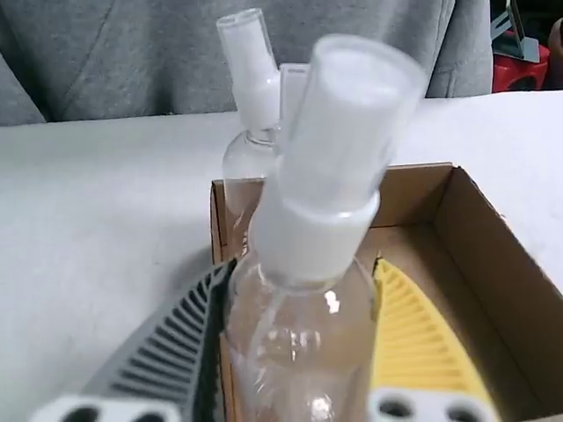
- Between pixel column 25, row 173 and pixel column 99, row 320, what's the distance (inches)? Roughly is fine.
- The distance is about 8 in.
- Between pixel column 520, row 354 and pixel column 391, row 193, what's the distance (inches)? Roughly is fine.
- The distance is about 5 in.
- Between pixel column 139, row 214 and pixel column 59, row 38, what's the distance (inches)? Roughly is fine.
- The distance is about 7 in.
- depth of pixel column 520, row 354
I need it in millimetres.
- Depth: 227 mm.
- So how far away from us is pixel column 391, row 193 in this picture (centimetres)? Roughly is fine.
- 29 cm or so.
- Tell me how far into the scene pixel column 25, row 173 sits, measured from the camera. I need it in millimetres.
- 362 mm from the camera.
